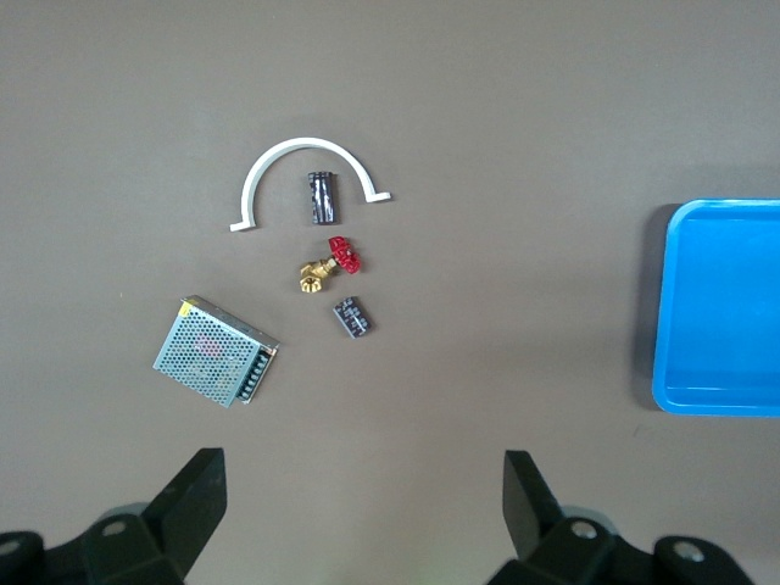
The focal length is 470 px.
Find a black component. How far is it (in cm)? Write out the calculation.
Position in the image: (321, 182)
Edge pixels: (320, 172), (324, 223)
Size in the image = sqrt((324 - 320)**2 + (223 - 172)**2) = 51 px
Real size ~ 6.1 cm
Distance from the camera = focal length * real size / size in the image = 470 * 6.1 / 51 = 56.2 cm
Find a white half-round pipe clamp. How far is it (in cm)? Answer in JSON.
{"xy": [290, 145], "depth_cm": 56.6}
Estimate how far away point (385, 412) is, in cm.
63.3
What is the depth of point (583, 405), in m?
0.62
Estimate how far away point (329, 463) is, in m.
0.65
